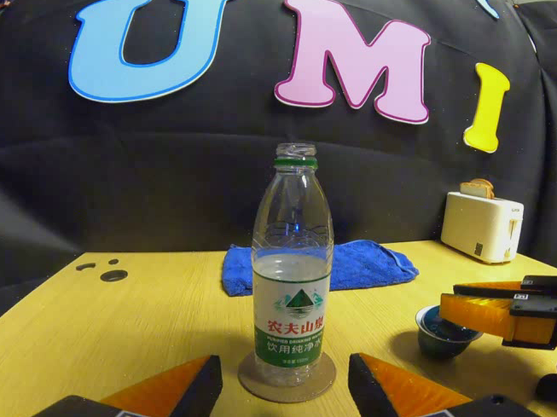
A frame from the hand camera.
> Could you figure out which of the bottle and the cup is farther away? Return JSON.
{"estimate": "cup"}
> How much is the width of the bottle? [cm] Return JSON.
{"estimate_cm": 5.5}
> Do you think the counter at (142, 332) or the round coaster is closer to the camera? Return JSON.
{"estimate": "round coaster"}
